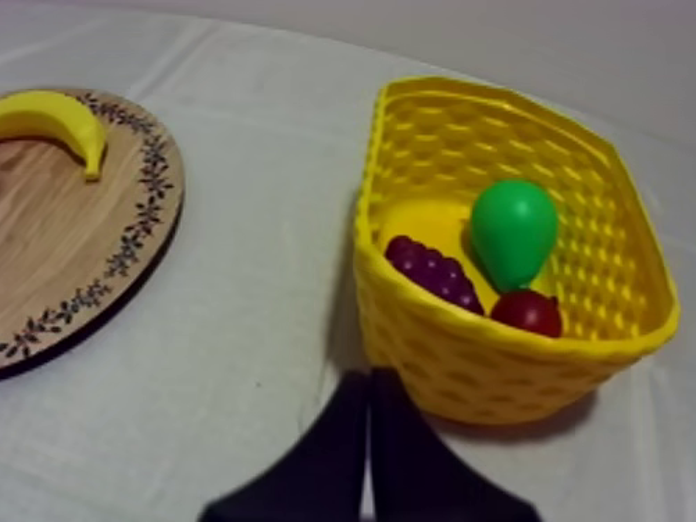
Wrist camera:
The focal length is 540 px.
1. Is pixel (603, 322) nearer to the camera than pixel (117, 446), or the other way round?
pixel (117, 446)
2. which is deeper pixel (653, 39) or pixel (121, 174)
pixel (653, 39)
3. Depth reading at pixel (213, 388)?
approximately 28.5 cm
4. Find the depth of pixel (293, 75).
approximately 52.9 cm
5. Estimate how far from the lens pixel (653, 86) is.
approximately 57.5 cm
